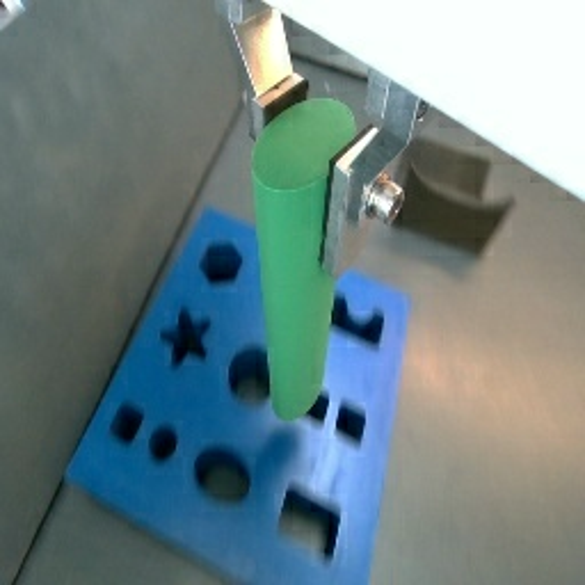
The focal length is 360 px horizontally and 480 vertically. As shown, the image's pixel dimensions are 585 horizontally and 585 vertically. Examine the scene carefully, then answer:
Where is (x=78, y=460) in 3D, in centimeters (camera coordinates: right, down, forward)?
(-15.8, 9.5, 27.0)

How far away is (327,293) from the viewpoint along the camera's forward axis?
0.16m

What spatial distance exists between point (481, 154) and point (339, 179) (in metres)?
0.53

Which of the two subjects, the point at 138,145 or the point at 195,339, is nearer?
the point at 195,339

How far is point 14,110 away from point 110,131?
3.34 inches

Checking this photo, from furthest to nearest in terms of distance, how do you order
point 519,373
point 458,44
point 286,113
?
point 519,373 > point 286,113 > point 458,44

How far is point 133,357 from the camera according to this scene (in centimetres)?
30.9

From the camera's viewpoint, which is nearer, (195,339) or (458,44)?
(458,44)

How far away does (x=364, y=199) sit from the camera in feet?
0.37

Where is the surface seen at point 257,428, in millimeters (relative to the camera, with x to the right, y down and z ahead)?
(-23, 82, 292)

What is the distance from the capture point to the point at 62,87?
0.34 m

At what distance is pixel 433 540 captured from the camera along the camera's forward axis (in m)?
0.31

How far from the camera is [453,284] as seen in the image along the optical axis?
43.3 centimetres

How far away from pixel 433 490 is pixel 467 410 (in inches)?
3.06

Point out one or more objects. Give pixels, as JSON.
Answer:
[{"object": "blue block", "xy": [138, 423]}]

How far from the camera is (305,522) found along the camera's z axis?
12.12 inches

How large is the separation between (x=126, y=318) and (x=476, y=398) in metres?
0.37

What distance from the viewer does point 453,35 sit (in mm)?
69
